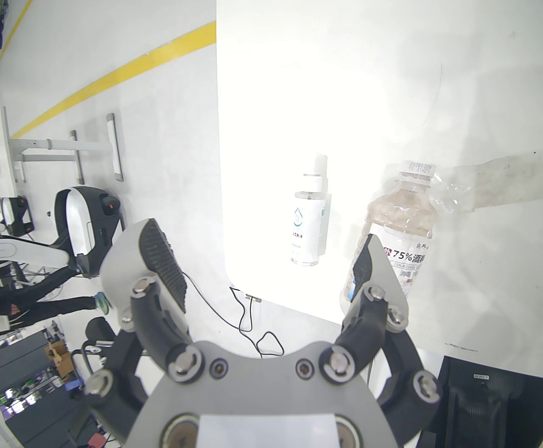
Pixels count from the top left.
> How far does the spot at (396, 78) sit from the white spray bottle @ (308, 225) in centimetres? Roughly is fine.
~18 centimeters
> Please tell me the depth of the white spray bottle @ (308, 225) as seen from the camera. Measure in centimetres. Roughly is fine.
Estimated at 25 centimeters.
> What's the range from the camera to the spot at (452, 427) in centimetres? Roughly is fine.
Around 51 centimeters.
> Which lies at a shorter distance from the camera: the spot at (451, 109) or the spot at (73, 46)?
Going with the spot at (451, 109).
> What distance is the spot at (60, 331) from the camera at in centimetres? Roughly is fine.
It's roughly 383 centimeters from the lens.
> What's the depth of the spot at (208, 309) in this frame in centimetres? Roughly is fine.
The camera is 137 centimeters from the spot at (208, 309).
> Tell me how far it is between the spot at (451, 109) and the spot at (452, 427). Measure in centimetres. Roughly is fine.
They're about 87 centimeters apart.
> Depth check: which is nearer the camera, the spot at (443, 344) or the spot at (396, 78)?
That's the spot at (396, 78).
